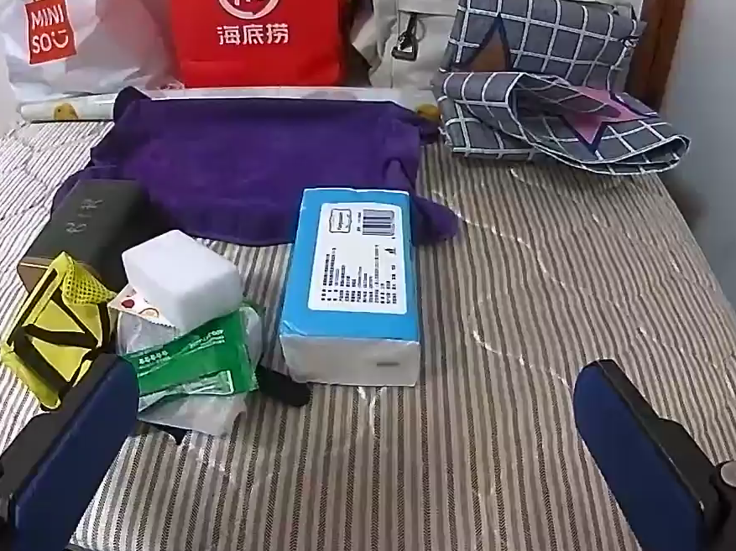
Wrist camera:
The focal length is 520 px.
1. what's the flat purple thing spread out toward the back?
It looks like a purple towel or cloth.
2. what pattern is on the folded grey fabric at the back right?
It has a white grid check, with a pink star shape on it.
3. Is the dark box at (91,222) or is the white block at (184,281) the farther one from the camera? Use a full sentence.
Comparing the white block at (184,281) and the dark box at (91,222), the more distant object is the dark box.
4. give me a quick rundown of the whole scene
The gripper is over a striped bed or mattress with a blue and white tissue-style pack near the middle. A dark box, a white block, a green packet and a yellow mesh item are bunched on the left. Behind them are a purple cloth, some shopping bags and folded checked fabric.
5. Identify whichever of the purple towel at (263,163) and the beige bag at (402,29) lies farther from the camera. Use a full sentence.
Comparing how far the purple towel at (263,163) and the beige bag at (402,29) are from the camera, the farther is the beige bag.
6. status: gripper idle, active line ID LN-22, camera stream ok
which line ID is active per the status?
LN-22
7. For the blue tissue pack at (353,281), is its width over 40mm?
Yes.
